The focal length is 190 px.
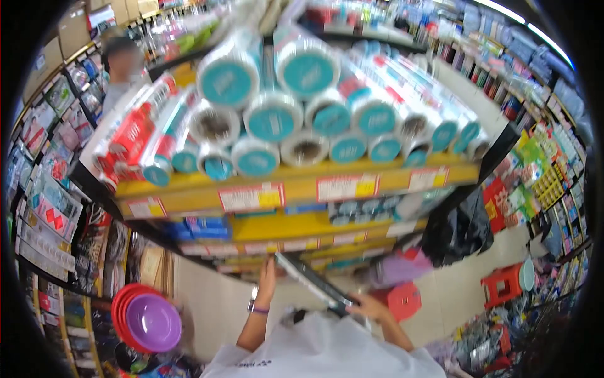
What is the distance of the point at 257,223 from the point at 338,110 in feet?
1.218

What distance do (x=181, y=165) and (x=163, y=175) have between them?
0.033 meters

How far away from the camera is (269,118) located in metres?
0.183

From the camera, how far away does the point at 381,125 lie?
0.205m

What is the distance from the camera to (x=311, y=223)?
48.7cm

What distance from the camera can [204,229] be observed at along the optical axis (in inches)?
16.57

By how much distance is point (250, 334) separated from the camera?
0.395 meters

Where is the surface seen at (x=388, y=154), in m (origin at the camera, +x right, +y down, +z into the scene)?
(0.122, -0.052, 0.252)

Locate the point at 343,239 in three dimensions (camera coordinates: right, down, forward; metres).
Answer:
(0.105, 0.124, 0.481)

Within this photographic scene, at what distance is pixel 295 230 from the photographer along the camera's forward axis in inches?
18.61

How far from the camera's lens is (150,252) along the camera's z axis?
1.251 meters

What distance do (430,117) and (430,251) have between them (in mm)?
472

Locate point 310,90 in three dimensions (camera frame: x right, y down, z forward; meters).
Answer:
(0.007, -0.100, 0.172)

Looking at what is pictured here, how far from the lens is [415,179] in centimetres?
27.4

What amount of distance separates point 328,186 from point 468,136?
9.82 inches

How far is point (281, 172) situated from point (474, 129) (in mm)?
310

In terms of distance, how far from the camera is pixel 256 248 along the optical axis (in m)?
0.471
